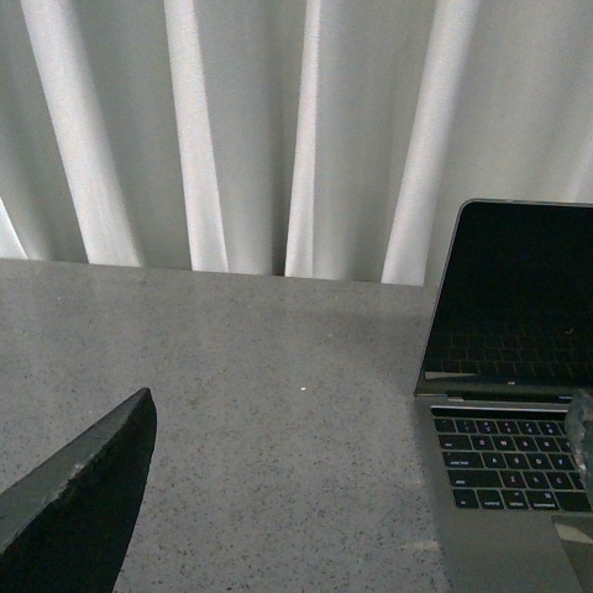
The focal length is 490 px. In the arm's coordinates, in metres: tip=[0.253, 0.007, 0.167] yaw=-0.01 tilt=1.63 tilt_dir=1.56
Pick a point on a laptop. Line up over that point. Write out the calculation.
Laptop: pixel (509, 493)
Spot straight below the gripper: below the image
Gap right in the image: about 0.151 m
Gap up in the image: about 0.192 m
Image right, in the arm's axes = (cos(yaw), sin(yaw)) = (cos(-0.01), sin(-0.01)) = (1.000, -0.010)
Image up, in the arm's axes = (-sin(yaw), cos(yaw)) = (0.010, 1.000)
Move = gap right * image right + gap up * image up = 0.151 * (1.000, -0.010) + 0.192 * (0.010, 1.000) = (0.153, 0.190) m
New position = tip + move = (0.253, 0.007) + (0.153, 0.190) = (0.406, 0.197) m
Length of the move = sqrt(0.153^2 + 0.190^2) = 0.244 m
Already lined up (within 0.02 m)? 0.244 >= 0.02, so no
